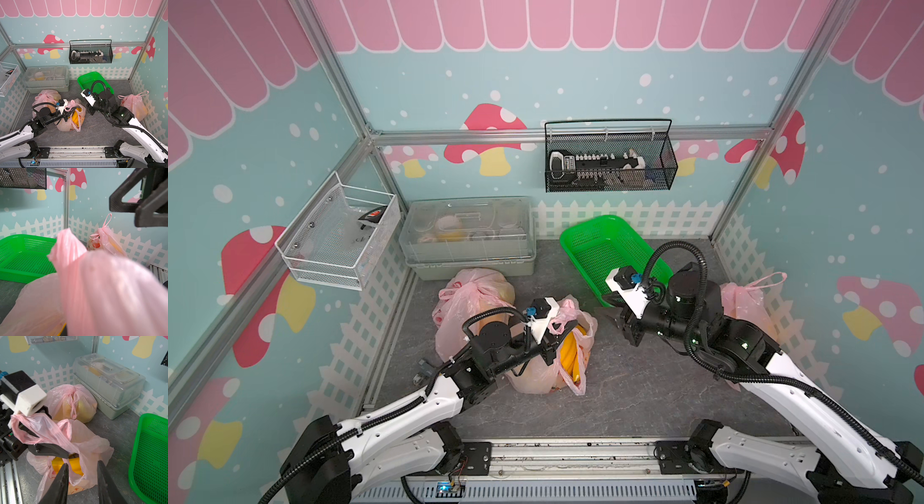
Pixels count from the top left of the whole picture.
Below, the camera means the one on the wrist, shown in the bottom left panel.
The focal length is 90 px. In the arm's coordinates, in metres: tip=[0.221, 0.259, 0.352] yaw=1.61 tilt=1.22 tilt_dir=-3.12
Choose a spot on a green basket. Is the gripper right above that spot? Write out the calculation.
Green basket: pixel (138, 467)
Where the gripper would land: (76, 500)
Error right in the image ≈ 0.271 m
Error up in the image ≈ 0.109 m
Image right, in the arm's axes = (cos(yaw), sin(yaw)) = (cos(1.61), sin(1.61)) = (-0.039, 0.999)
Image up, in the arm's axes = (-sin(yaw), cos(yaw)) = (-0.999, -0.039)
Move = error right * image right + error up * image up = 0.271 * (-0.039, 0.999) + 0.109 * (-0.999, -0.039) = (-0.119, 0.266) m
Goal = tip + move = (0.221, 0.259) + (-0.119, 0.266) = (0.102, 0.525) m
Distance to move = sqrt((-0.119)^2 + 0.266^2) = 0.291 m
Lined up (within 0.02 m)? 0.291 >= 0.02, so no
